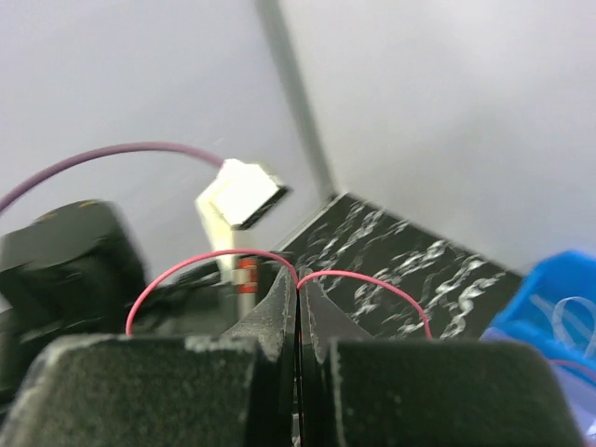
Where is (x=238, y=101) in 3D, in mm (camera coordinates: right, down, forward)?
(-117, -235, 677)

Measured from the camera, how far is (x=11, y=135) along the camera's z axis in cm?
48.4

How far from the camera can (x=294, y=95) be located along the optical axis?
736 millimetres

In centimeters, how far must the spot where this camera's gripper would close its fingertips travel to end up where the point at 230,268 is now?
8.4

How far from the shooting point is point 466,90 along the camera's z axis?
473 mm

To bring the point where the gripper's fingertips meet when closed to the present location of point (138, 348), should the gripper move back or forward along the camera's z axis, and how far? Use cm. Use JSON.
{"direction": "back", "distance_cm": 11.5}

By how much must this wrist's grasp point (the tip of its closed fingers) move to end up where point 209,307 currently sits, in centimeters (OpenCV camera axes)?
(-5.8, 3.2, 8.5)

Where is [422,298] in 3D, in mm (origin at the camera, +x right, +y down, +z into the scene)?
(215, 127, 650)

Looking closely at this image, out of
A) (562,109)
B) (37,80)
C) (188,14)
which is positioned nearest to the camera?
(562,109)

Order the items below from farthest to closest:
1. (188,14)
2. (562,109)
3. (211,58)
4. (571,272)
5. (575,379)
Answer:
(211,58)
(188,14)
(571,272)
(575,379)
(562,109)

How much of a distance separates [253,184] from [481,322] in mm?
518

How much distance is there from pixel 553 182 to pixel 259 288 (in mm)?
439

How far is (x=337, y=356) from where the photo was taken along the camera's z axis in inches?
1.36

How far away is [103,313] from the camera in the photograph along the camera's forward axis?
20.9cm

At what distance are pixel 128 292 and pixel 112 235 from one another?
39 millimetres

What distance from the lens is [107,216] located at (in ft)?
0.69

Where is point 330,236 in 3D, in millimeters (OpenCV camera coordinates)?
(64, 19, 818)

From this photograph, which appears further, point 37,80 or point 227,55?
point 227,55

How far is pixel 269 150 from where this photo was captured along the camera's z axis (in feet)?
2.52

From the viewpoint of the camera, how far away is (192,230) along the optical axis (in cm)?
72.9

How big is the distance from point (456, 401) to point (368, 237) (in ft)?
2.50

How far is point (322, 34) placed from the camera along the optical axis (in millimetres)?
598

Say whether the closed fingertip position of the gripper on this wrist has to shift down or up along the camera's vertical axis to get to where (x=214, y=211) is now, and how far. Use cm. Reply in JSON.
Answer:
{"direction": "up", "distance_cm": 2.9}

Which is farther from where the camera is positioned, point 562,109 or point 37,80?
point 37,80

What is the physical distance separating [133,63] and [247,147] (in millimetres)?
252

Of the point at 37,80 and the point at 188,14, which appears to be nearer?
the point at 37,80

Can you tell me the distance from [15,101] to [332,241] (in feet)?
1.93
